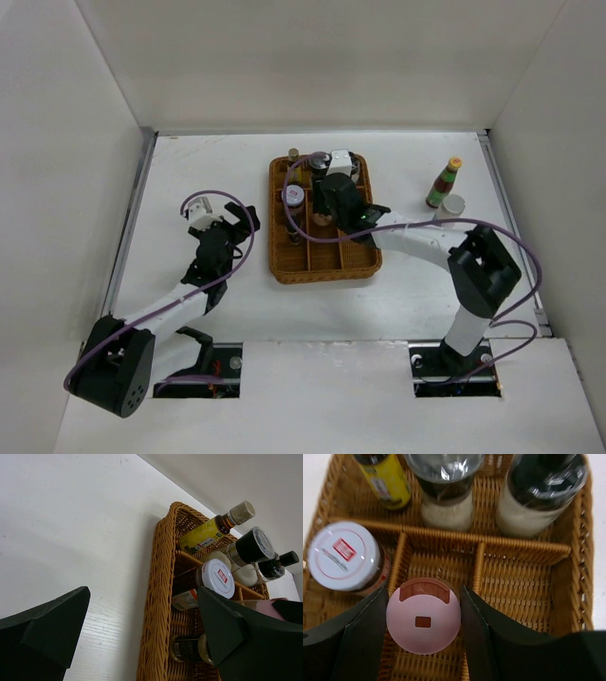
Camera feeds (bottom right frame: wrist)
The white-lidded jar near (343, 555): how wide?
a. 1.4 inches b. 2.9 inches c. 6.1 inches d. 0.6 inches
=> b
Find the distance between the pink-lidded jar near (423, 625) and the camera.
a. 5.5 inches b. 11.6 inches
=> a
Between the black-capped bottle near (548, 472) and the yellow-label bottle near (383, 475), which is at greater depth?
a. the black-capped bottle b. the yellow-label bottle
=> b
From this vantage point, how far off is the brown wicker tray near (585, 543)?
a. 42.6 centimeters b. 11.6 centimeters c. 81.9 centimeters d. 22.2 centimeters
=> d
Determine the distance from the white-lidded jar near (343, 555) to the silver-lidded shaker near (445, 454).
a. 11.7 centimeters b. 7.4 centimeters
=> a
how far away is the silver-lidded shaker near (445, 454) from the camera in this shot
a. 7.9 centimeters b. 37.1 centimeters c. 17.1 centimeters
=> c
